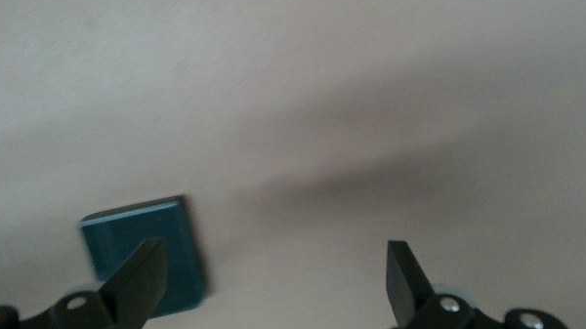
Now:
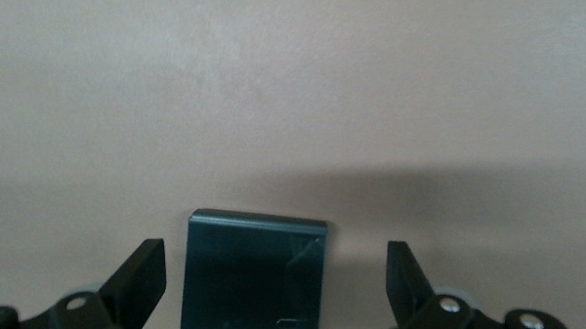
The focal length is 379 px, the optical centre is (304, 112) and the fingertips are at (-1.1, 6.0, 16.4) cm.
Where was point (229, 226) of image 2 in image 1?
[110, 220]
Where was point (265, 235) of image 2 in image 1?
[137, 220]
